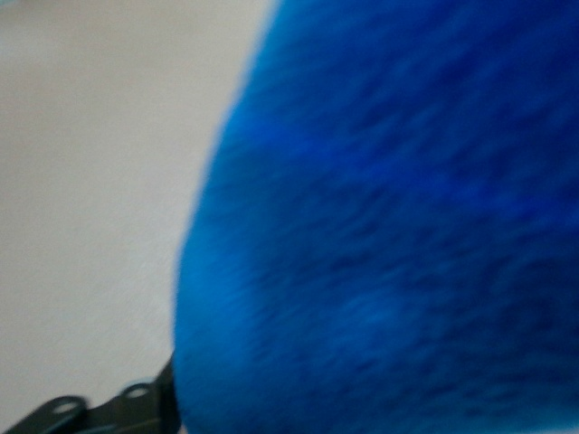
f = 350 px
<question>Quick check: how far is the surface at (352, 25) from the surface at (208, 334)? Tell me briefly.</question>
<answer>About 8.9 cm apart.</answer>
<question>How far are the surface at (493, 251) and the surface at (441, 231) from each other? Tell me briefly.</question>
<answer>1.2 cm</answer>
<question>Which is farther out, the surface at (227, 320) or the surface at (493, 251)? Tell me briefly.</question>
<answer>The surface at (227, 320) is farther.</answer>
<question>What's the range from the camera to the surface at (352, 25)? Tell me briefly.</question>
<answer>Estimated at 7.9 cm.</answer>
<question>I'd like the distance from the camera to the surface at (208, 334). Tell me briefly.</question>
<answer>About 10.1 cm.</answer>
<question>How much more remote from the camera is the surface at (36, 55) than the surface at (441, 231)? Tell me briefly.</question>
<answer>The surface at (36, 55) is farther by 29.8 cm.</answer>
